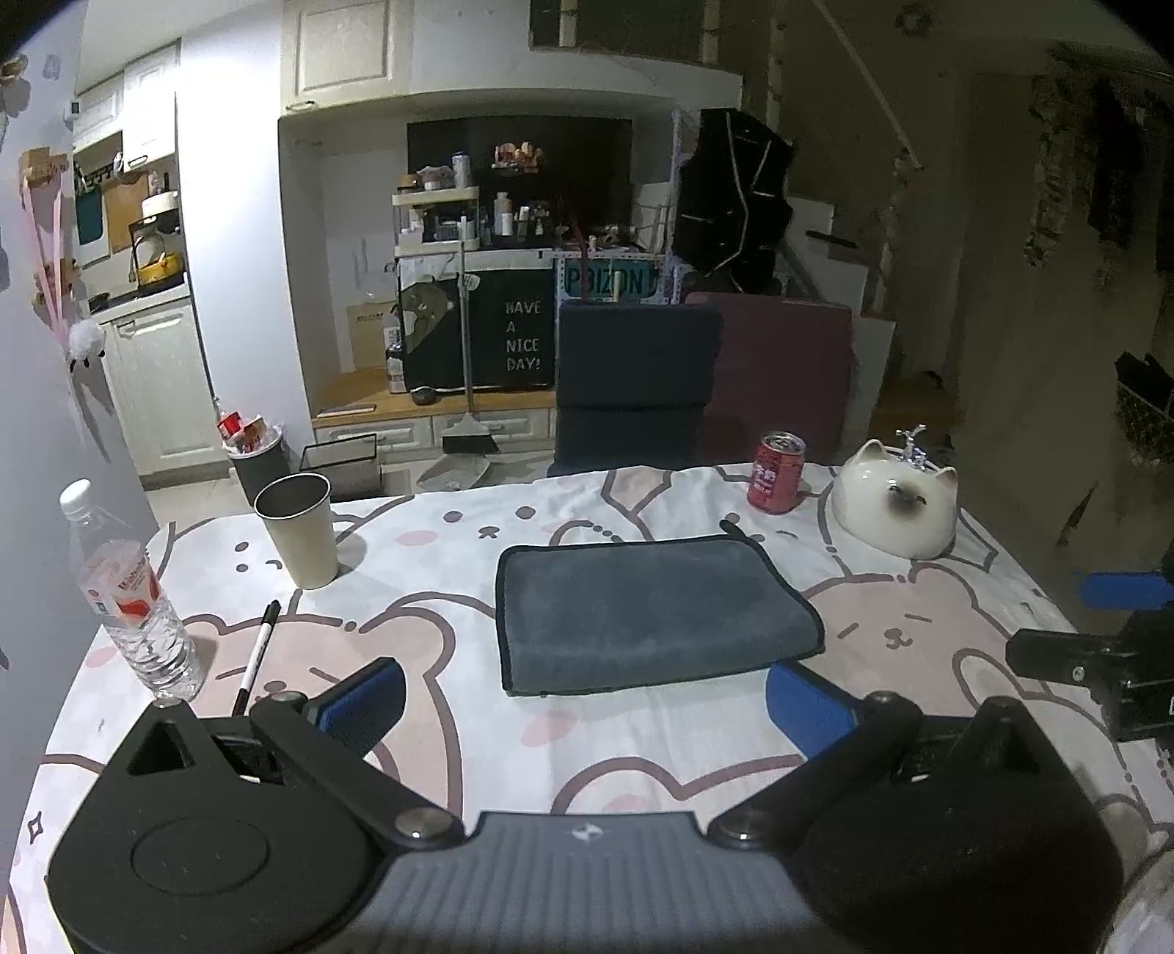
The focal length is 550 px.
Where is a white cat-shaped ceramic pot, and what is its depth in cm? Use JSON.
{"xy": [894, 505], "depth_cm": 58.4}
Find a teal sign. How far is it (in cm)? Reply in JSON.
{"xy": [633, 276], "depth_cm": 192.7}
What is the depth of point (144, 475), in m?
1.959
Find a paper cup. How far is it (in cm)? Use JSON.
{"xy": [303, 528], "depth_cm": 48.2}
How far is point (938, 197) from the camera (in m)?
2.021
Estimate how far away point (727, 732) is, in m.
0.418
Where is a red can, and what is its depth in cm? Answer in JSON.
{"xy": [776, 472], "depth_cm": 64.0}
